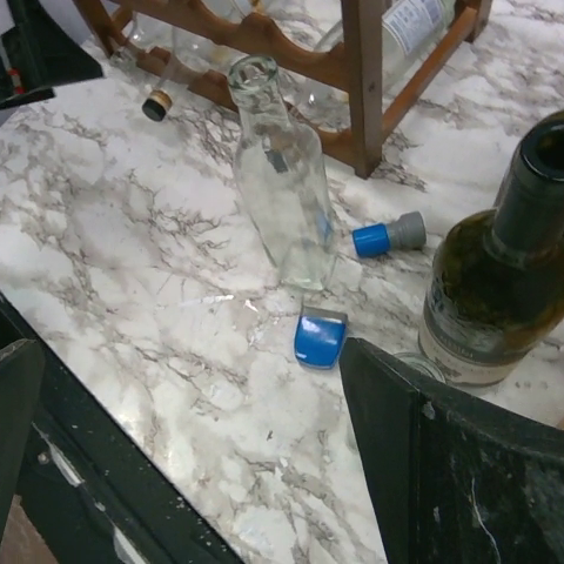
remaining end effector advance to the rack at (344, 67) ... 32.6 centimetres.
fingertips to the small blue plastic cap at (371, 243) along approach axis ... 25.7 centimetres.
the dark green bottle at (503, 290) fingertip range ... 18.9 centimetres.
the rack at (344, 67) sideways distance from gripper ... Right: 11.7 centimetres.
